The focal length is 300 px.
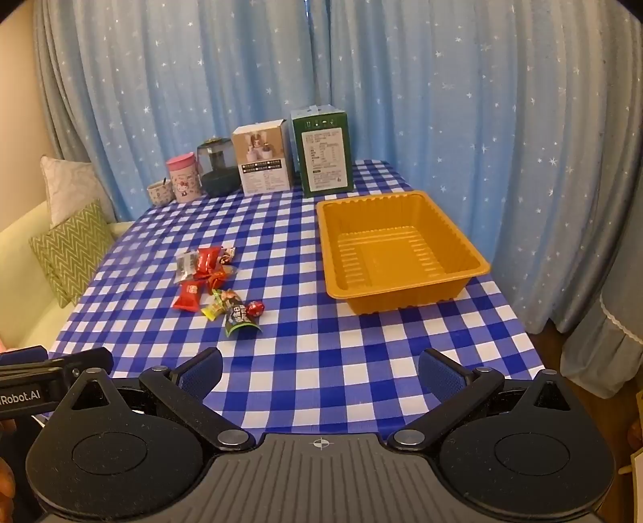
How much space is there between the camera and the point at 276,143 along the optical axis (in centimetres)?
72.8

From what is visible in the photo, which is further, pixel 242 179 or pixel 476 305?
pixel 242 179

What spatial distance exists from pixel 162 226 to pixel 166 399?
790mm

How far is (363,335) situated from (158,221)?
69.1 centimetres

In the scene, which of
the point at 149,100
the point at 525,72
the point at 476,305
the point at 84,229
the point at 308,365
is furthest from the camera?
the point at 84,229

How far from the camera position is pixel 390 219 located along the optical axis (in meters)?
0.57

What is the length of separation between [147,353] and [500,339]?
500 millimetres

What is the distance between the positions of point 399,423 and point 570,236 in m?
1.10

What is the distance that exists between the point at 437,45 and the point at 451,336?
879 mm

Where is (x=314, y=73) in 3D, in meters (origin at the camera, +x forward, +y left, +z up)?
(0.818, 0.019, 0.669)

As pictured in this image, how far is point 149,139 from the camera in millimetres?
1063

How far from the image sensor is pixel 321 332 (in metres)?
0.40

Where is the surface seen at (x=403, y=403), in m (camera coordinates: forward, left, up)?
(0.296, -0.089, -0.134)

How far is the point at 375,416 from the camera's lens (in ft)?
0.95

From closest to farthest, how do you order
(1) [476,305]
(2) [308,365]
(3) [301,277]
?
(2) [308,365] < (1) [476,305] < (3) [301,277]

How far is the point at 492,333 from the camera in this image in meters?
0.35

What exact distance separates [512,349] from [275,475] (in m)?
0.38

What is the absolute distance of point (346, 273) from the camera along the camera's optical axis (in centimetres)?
48.6

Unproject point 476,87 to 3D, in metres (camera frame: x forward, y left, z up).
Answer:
(0.732, -0.506, 0.620)

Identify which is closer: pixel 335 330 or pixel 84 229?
pixel 335 330

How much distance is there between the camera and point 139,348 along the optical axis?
0.40 metres

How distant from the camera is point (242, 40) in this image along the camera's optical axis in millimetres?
783

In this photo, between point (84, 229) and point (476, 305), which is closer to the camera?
point (476, 305)
